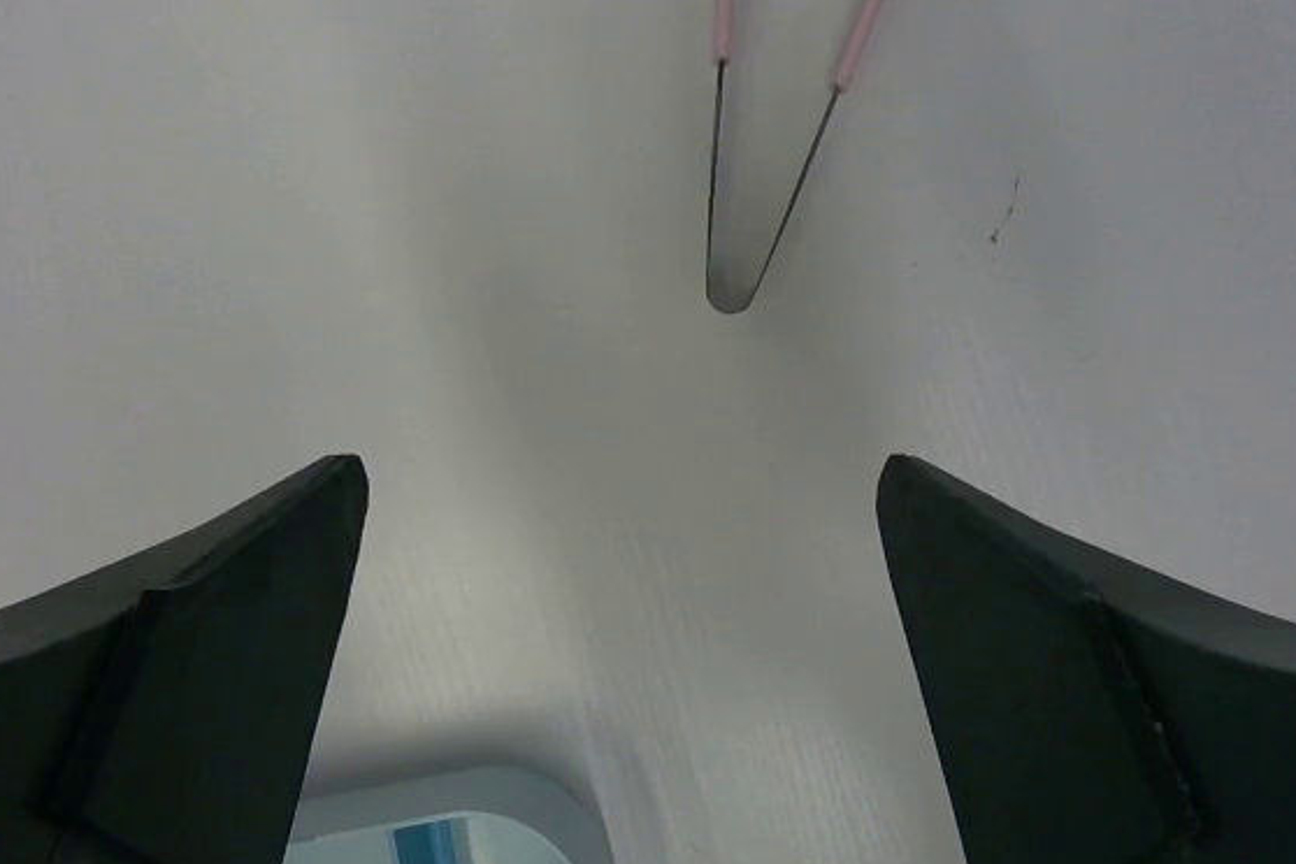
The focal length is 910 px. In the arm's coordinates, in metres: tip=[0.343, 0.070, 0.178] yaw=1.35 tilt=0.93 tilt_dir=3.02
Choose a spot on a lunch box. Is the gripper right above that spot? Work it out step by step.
Lunch box: at (449, 853)
Where the gripper would land: (691, 443)
Offset right in the image ≈ -0.087 m
Offset up in the image ≈ -0.142 m
Image right, in the arm's axes = (cos(yaw), sin(yaw)) = (cos(1.35), sin(1.35)) = (0.219, 0.976)
Image up, in the arm's axes = (-sin(yaw), cos(yaw)) = (-0.976, 0.219)
Move = offset right * image right + offset up * image up = -0.087 * (0.219, 0.976) + (-0.142) * (-0.976, 0.219) = (0.120, -0.116) m
Goal = tip + move = (0.343, 0.070) + (0.120, -0.116) = (0.463, -0.046) m
Length of the move = sqrt(0.120^2 + (-0.116)^2) = 0.167 m
Lined up (within 0.02 m)? 0.167 >= 0.02, so no
